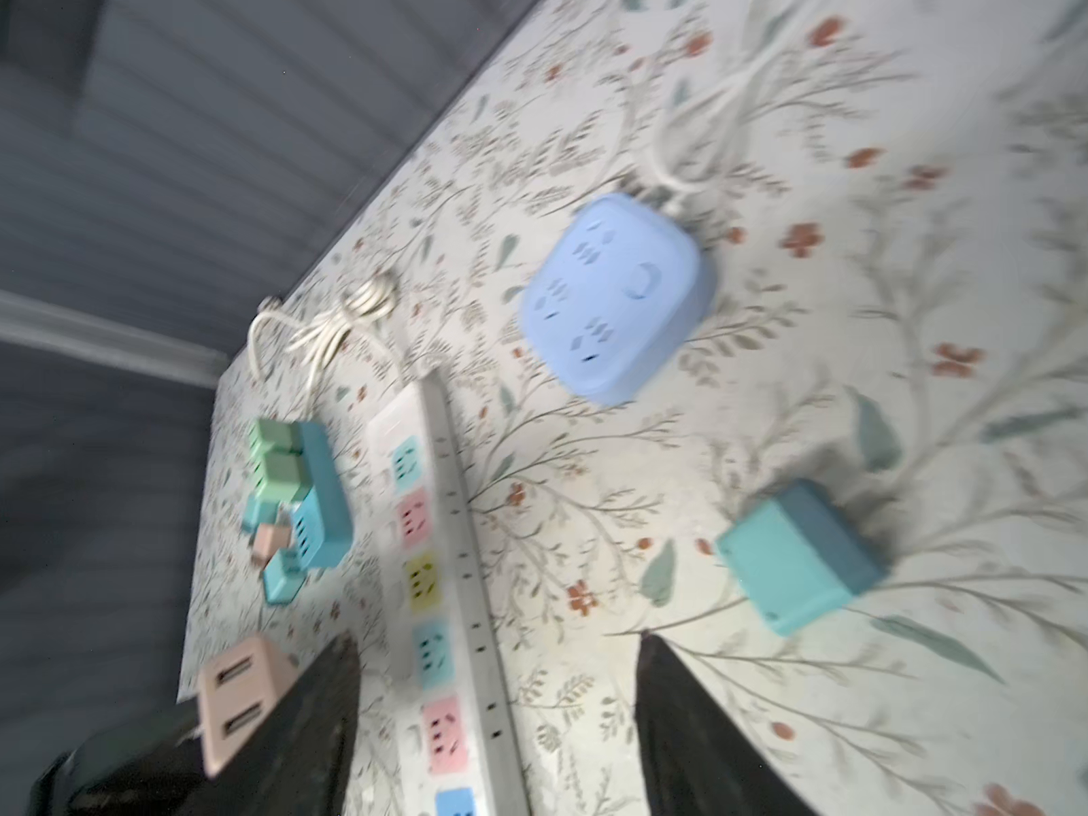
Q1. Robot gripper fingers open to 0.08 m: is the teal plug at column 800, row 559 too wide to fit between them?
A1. no

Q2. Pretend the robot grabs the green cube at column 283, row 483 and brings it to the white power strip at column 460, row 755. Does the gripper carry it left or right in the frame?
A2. right

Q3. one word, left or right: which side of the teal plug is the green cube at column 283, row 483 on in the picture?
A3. left

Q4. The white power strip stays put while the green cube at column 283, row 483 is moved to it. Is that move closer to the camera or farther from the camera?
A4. closer

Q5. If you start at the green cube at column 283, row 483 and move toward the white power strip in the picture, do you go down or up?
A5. down

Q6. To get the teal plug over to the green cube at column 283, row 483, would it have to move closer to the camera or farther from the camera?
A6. farther

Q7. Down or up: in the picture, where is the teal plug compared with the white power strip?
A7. up

